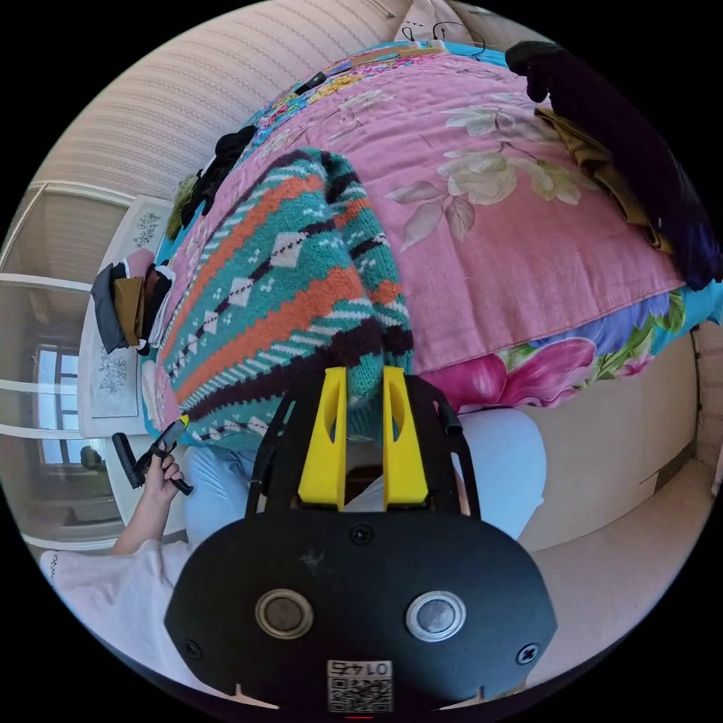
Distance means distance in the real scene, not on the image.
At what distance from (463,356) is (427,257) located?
0.090m

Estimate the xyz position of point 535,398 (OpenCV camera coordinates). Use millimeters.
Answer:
(166, 29, 160)

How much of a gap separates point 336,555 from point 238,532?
0.091ft

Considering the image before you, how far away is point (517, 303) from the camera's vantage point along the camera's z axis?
0.135 metres

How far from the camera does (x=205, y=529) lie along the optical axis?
0.314m

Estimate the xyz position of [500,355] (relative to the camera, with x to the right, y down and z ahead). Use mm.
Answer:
(113, -11, 152)

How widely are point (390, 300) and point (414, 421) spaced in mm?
110

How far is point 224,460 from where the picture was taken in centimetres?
49.3

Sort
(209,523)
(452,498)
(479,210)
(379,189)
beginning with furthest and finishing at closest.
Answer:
1. (209,523)
2. (379,189)
3. (479,210)
4. (452,498)

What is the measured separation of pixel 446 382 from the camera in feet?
0.580

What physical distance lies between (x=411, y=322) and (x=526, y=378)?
4.42 inches

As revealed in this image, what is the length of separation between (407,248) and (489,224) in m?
0.079

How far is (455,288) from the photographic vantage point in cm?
15.6

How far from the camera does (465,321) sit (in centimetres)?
15.6

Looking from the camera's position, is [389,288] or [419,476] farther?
[389,288]

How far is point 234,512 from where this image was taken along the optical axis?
15.14 inches

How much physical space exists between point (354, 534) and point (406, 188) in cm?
26.7

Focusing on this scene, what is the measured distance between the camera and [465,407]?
0.627 feet

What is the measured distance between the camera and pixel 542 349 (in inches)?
5.29

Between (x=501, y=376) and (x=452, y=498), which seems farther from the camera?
(x=501, y=376)

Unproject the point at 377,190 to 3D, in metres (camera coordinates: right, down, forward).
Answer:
(0.016, -0.198, 0.184)

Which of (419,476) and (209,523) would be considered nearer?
(419,476)

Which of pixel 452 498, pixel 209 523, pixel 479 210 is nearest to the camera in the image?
pixel 452 498
